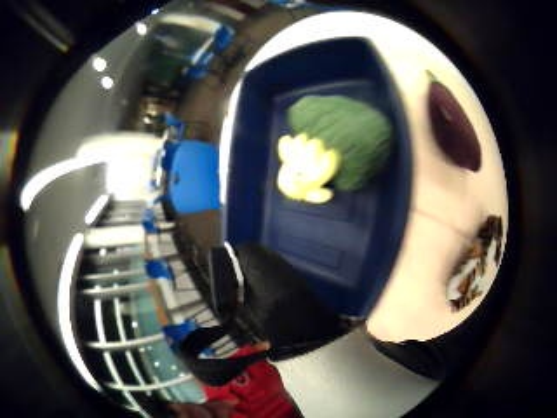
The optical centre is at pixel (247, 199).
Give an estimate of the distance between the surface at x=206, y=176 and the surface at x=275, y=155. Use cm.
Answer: I'd say 49.7 cm.
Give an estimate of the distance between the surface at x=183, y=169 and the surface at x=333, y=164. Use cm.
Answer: I'd say 77.7 cm.
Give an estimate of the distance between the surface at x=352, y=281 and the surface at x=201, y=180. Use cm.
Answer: I'd say 70.9 cm.
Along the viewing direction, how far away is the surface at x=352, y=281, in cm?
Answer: Approximately 15.4 cm.
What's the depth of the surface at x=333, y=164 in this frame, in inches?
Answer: Looks like 4.9 in.
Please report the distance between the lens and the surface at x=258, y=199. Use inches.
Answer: I'd estimate 11.0 in.
